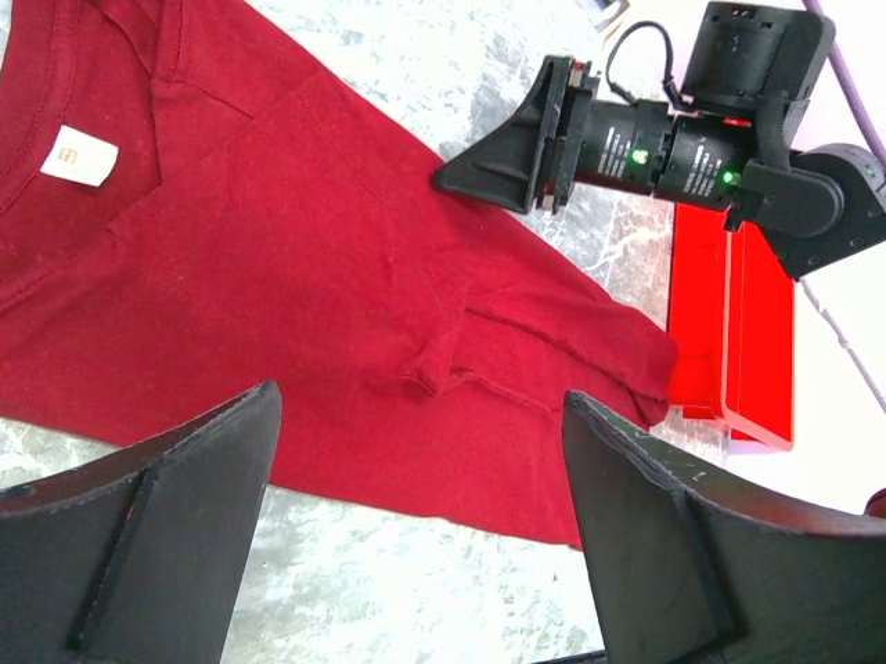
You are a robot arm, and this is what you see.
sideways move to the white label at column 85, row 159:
17.1 centimeters left.
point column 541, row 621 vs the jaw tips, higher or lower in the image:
Lower.
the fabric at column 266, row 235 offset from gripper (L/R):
10.0 centimeters left.
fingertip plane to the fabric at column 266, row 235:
16.8 centimeters.
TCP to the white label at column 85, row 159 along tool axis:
15.0 centimeters.
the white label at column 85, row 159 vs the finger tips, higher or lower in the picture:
Higher.
